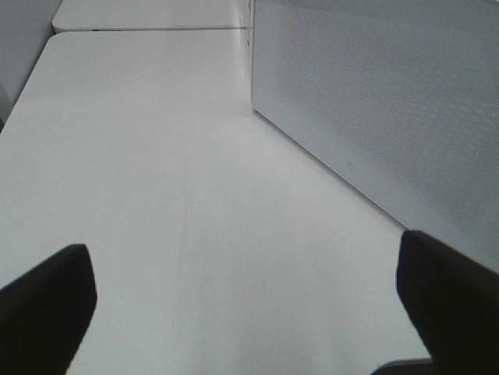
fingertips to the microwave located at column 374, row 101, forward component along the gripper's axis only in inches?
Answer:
About 10.2 inches.
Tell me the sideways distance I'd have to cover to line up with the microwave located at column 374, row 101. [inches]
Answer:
Right: 4.8 inches.
